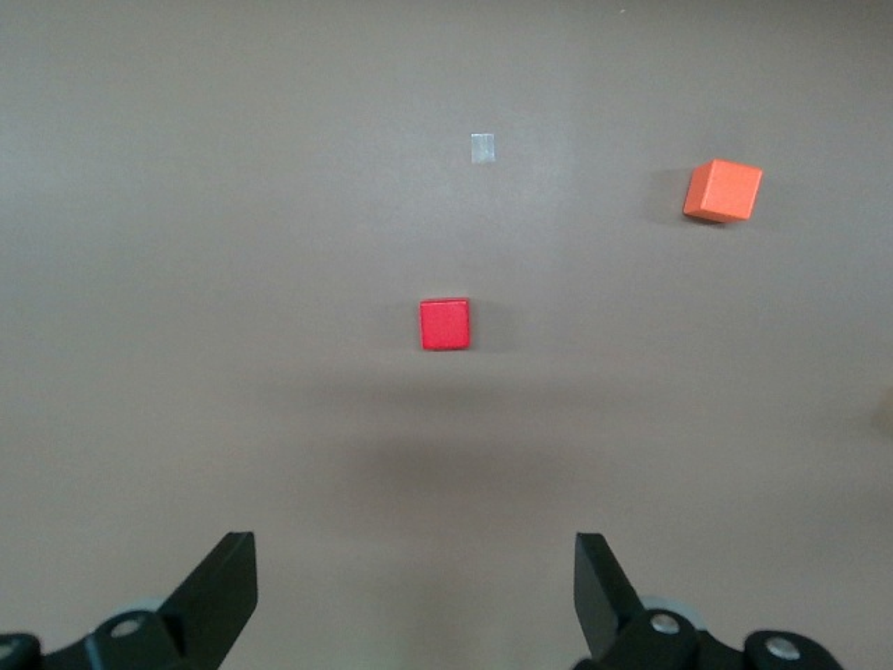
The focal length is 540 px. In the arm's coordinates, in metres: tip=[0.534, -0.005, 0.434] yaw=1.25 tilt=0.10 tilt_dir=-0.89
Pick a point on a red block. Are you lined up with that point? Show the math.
Red block: pixel (444, 321)
Spot straight below the gripper: (460, 337)
Gap right in the picture ~ -0.017 m
Gap up in the picture ~ 0.016 m
Picture right, in the arm's axes = (cos(yaw), sin(yaw)) = (cos(1.25), sin(1.25)) = (0.315, 0.949)
Picture up, in the arm's axes = (-sin(yaw), cos(yaw)) = (-0.949, 0.315)
Move = gap right * picture right + gap up * picture up = -0.017 * (0.315, 0.949) + 0.016 * (-0.949, 0.315) = (-0.021, -0.011) m
New position = tip + move = (0.534, -0.005) + (-0.021, -0.011) = (0.513, -0.016) m
Length of the move = sqrt((-0.021)**2 + (-0.011)**2) = 0.024 m
Lined up (within 0.02 m)? 0.024 >= 0.02, so no
